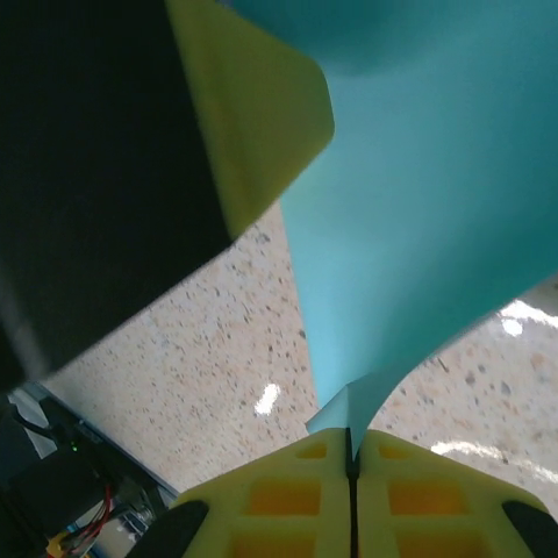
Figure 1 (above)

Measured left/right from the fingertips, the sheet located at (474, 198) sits 2.7 centimetres to the right.
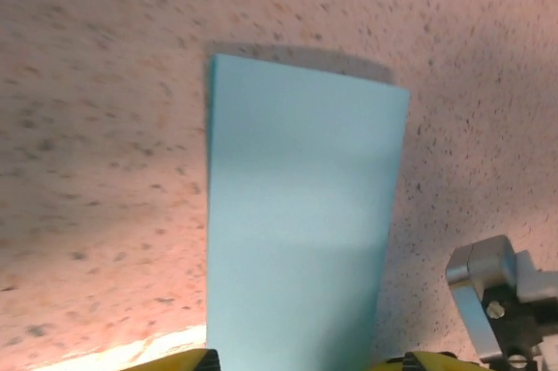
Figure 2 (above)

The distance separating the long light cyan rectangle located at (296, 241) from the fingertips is 8.5 centimetres.
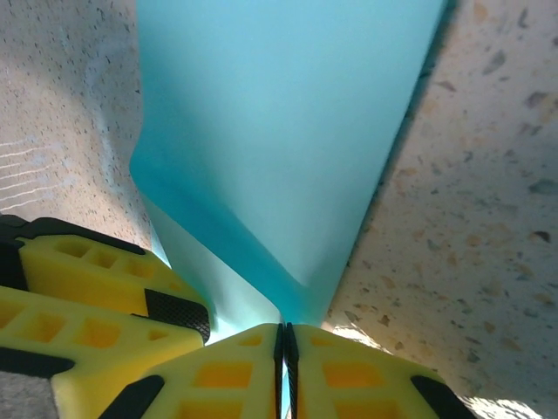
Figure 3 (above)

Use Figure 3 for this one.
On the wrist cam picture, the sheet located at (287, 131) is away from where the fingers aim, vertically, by 5.3 centimetres up.
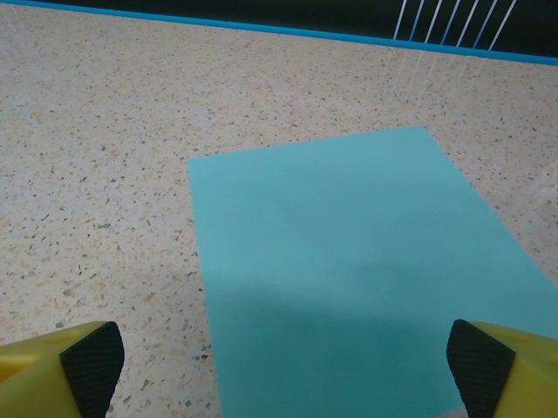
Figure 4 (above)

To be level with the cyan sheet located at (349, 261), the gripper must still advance 9.7 centimetres.
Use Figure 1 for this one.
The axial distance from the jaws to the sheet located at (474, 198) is 3.3 centimetres.
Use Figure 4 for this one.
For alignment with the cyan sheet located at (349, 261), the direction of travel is right.
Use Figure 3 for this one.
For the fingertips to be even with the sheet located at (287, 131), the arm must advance 1.5 centimetres.
